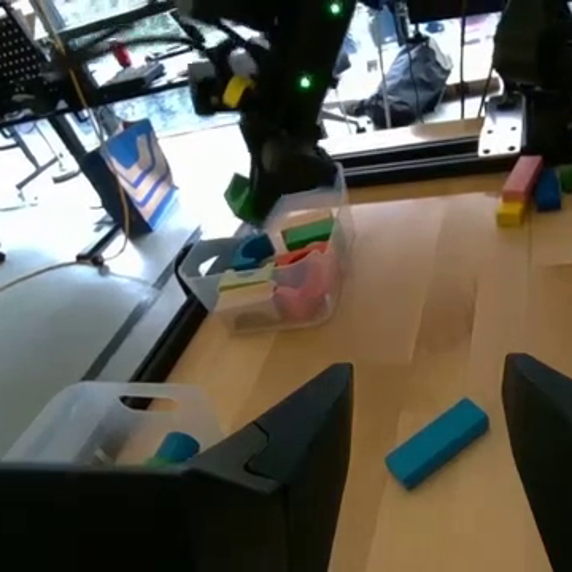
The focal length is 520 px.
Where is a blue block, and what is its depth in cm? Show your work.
Position in the image: (458, 428)
Edges: (394, 476), (481, 409)
Size in pixels = sqrt((481 - 394)^2 + (476 - 409)^2) = 110 px
Actual size: about 7.7 cm
Distance from the camera = focal length * actual size / size in pixels = 520 * 7.7 / 110 = 36.4 cm
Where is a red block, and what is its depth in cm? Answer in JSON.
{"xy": [521, 180], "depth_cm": 55.3}
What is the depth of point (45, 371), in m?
2.047
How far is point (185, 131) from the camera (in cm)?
360.7
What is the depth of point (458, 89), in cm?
286.5
